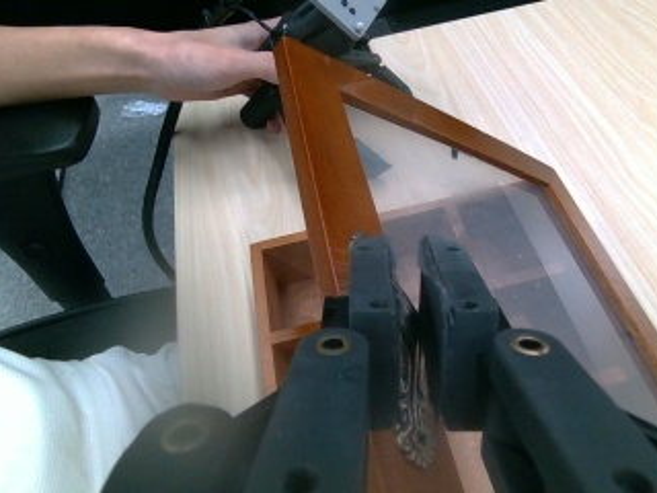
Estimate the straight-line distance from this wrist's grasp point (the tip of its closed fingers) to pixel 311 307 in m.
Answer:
0.199

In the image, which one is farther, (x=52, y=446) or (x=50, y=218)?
(x=50, y=218)

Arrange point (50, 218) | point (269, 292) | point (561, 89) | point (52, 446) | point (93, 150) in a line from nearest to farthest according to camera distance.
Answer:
point (269, 292), point (52, 446), point (561, 89), point (50, 218), point (93, 150)

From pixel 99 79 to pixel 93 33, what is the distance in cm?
3.1

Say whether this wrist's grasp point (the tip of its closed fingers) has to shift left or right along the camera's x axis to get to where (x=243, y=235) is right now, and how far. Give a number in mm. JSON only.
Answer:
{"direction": "left", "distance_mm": 84}

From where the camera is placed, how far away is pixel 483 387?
7.7cm

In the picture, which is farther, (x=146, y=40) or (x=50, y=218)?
(x=50, y=218)

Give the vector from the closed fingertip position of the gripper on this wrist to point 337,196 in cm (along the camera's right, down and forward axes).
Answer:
(-1.4, -2.5, 5.2)

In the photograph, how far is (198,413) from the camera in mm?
62

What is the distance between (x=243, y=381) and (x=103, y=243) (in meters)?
1.075

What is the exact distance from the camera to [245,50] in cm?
31.9

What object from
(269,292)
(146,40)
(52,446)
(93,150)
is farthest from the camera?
(93,150)

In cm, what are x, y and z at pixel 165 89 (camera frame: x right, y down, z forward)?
(-12.5, -12.1, 35.5)

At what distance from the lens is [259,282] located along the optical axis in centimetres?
26.7

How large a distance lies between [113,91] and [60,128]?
0.160ft

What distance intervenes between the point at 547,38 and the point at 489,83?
0.095 meters

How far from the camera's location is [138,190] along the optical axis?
1.310 meters

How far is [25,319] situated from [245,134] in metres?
0.978

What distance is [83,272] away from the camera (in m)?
0.509

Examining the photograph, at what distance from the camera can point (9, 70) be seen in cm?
34.4

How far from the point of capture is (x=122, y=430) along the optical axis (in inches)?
13.81

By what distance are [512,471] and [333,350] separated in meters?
0.034

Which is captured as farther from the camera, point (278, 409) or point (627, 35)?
point (627, 35)

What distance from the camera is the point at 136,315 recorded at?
0.488 m

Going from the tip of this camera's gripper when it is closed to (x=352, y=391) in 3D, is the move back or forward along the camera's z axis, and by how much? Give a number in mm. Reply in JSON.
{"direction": "back", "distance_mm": 51}

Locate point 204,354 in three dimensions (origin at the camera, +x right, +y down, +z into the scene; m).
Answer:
(-0.083, 0.072, 0.307)

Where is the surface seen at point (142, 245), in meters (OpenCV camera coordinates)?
(-0.478, -0.003, 1.199)
